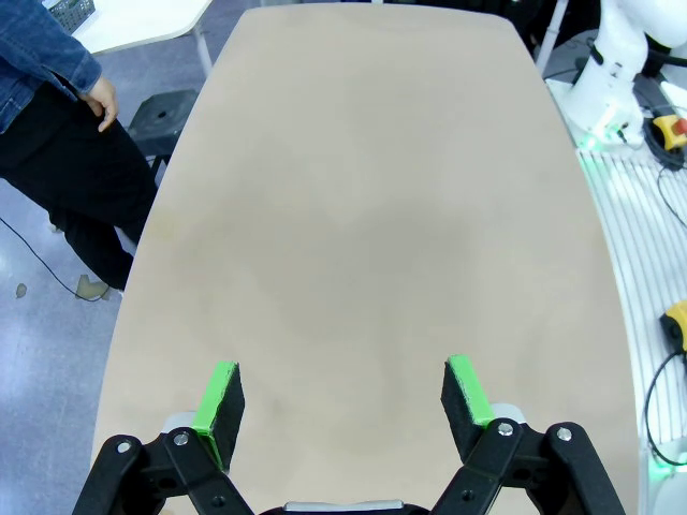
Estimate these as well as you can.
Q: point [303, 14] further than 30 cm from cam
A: yes
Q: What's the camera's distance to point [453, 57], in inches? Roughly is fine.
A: roughly 24 in
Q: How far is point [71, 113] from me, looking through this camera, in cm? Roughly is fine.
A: roughly 60 cm
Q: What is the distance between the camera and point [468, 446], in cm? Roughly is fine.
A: roughly 10 cm
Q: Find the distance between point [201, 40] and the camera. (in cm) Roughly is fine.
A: roughly 100 cm
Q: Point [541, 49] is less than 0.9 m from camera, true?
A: no
